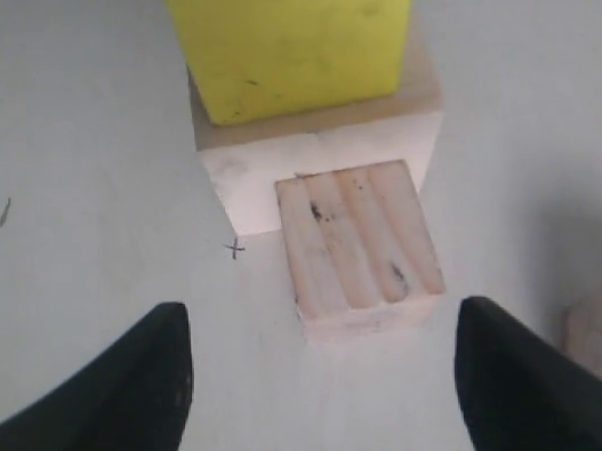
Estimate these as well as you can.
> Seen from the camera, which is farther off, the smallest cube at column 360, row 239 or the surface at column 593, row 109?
surface at column 593, row 109
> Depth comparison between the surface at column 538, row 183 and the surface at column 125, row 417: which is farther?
surface at column 538, row 183
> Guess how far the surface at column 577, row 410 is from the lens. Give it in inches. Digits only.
3.0
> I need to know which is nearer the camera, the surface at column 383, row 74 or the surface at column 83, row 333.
surface at column 383, row 74
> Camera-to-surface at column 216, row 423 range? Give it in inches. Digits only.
8.8
